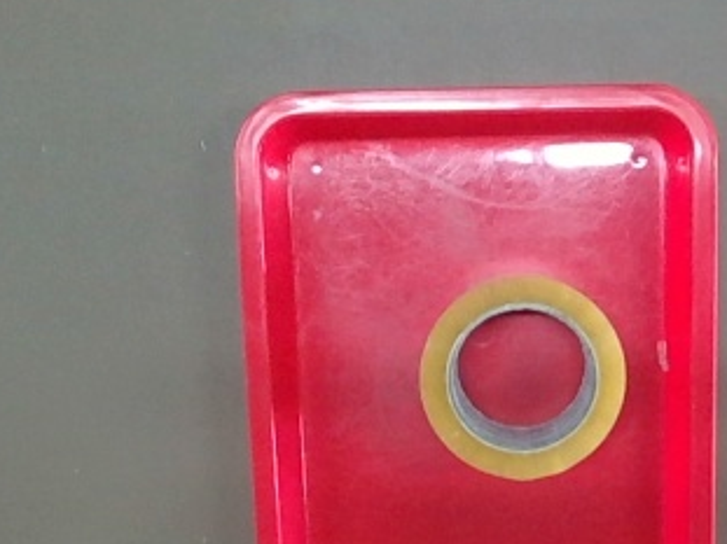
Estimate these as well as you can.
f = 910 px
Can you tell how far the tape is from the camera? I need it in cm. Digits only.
53.2
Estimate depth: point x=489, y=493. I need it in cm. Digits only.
53.8
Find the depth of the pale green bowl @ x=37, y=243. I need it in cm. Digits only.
no pale green bowl in view
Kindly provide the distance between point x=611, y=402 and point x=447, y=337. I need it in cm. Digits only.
9.6
